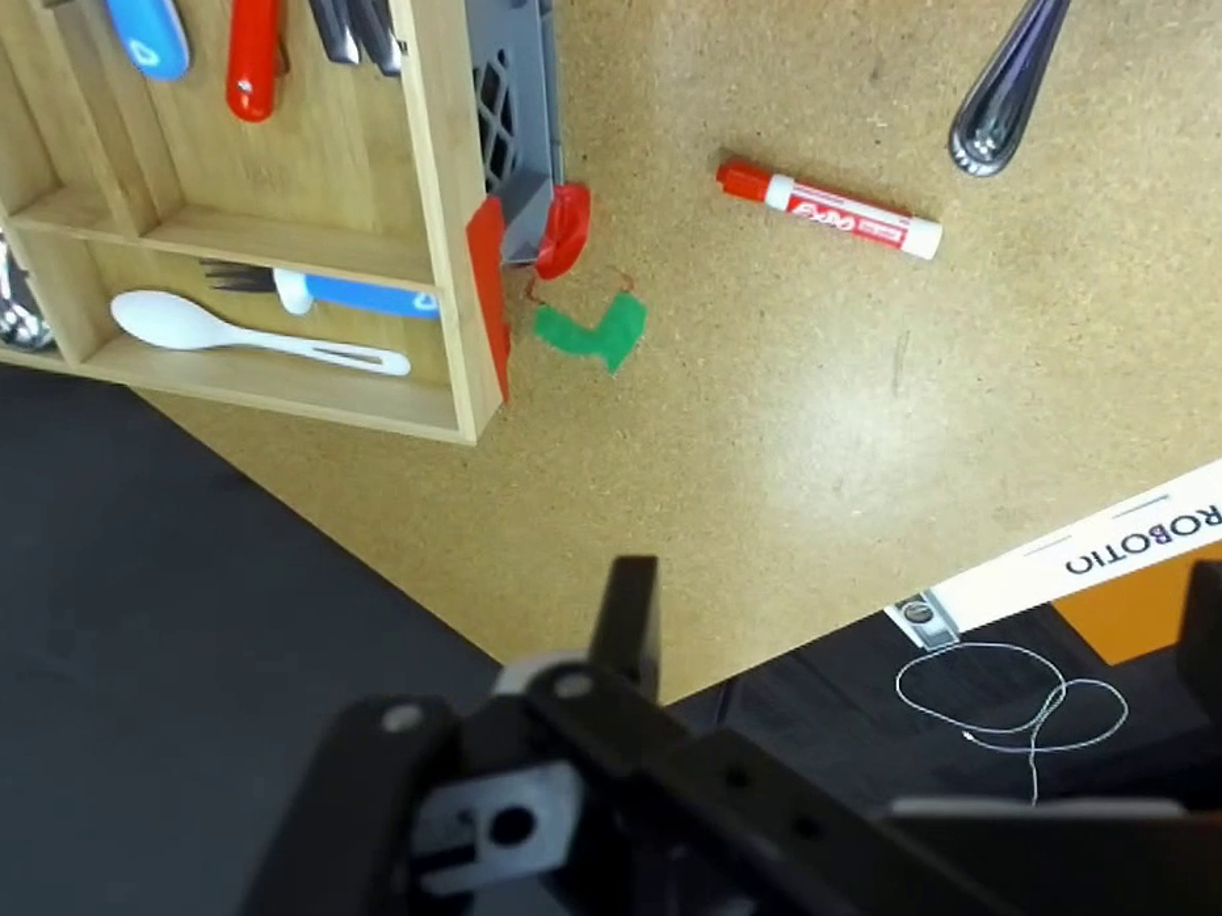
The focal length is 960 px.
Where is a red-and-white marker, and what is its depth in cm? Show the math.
Location: (912, 234)
Opposite edges: (719, 170), (938, 243)
Span in pixels = √((938 - 719)² + (243 - 170)²) = 231 px
Actual span ≈ 12.4 cm
Distance from the camera = focal length · actual span / span in pixels = 960 · 12.4 / 231 = 51.5 cm
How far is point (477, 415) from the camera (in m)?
0.474
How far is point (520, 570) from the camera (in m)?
0.810
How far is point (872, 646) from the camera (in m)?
2.227
